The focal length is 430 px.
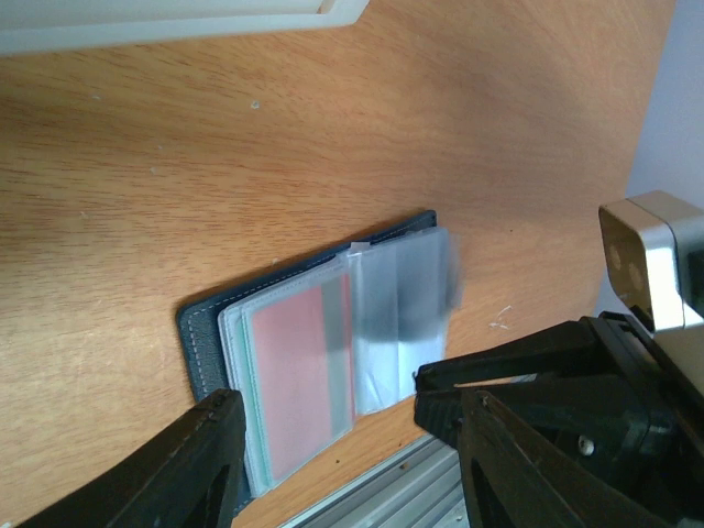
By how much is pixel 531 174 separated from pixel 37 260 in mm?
342

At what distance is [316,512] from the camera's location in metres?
0.246

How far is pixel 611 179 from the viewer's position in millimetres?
549

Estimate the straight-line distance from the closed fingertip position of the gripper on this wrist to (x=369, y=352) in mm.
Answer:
126

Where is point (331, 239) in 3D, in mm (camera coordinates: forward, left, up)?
(199, 8, 10)

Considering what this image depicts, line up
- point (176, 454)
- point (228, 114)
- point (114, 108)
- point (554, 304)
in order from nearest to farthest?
point (176, 454) < point (114, 108) < point (228, 114) < point (554, 304)

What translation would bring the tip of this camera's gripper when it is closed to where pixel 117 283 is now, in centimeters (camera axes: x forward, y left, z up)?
(3.8, 7.3, 2.7)

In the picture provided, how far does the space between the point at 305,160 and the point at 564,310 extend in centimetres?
47.1

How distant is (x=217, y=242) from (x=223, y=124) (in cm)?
4.1

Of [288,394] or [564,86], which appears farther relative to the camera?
[564,86]

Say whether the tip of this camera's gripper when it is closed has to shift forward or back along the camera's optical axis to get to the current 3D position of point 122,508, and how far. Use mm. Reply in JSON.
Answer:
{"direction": "back", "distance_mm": 43}

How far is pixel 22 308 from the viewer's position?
11.7 cm

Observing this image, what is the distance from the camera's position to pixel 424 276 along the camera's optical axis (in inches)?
9.01

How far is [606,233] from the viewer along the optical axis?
17.0 cm

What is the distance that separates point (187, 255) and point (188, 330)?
0.087 feet

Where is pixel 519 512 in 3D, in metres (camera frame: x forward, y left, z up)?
(0.068, -0.027, -0.040)

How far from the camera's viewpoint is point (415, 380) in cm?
19.5

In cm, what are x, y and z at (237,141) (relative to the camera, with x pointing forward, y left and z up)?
(15.2, 3.9, 4.2)

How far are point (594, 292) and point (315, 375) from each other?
58.2 centimetres

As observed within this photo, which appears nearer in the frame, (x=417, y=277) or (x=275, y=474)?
(x=275, y=474)

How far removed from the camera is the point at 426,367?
0.193 m

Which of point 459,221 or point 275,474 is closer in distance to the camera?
point 275,474

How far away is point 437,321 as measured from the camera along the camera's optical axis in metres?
0.244

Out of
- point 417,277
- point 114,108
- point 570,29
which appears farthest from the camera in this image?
point 570,29

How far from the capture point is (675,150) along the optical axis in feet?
1.995

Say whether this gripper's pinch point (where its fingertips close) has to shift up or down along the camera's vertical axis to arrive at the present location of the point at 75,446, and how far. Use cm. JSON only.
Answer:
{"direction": "down", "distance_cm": 2.5}

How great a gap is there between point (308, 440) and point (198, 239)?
0.113 meters
